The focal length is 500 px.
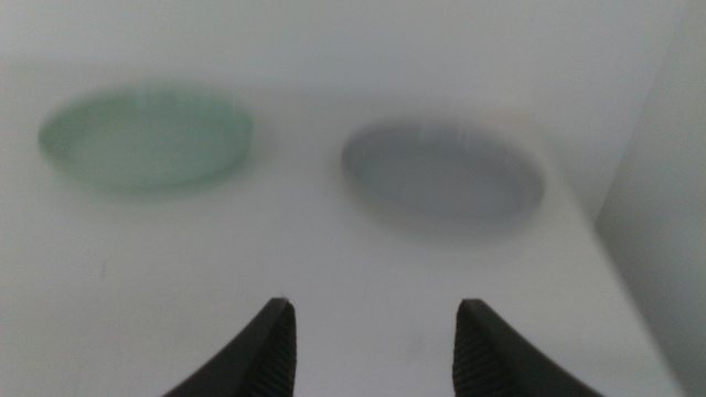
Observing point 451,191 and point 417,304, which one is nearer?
point 417,304

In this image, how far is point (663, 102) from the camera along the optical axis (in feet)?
1.948

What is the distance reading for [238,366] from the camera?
83mm

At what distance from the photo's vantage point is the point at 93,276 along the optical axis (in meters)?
0.358

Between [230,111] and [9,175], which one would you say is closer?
[9,175]

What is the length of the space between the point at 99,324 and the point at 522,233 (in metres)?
0.349

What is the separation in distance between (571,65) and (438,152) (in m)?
0.203

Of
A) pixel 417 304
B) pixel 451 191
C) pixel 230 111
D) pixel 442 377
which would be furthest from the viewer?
pixel 230 111

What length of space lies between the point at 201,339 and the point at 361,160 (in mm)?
257

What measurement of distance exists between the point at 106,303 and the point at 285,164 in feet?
0.763

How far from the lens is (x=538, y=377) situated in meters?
0.081

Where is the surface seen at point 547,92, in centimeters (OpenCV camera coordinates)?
(24.0, -13.0, 61.9)

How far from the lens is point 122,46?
0.613 meters

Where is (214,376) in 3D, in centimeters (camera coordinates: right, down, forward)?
(-2.2, 2.9, 8.0)

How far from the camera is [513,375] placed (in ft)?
0.268

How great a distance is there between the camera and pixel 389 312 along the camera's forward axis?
35.5 cm

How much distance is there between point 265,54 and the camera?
60.8 centimetres
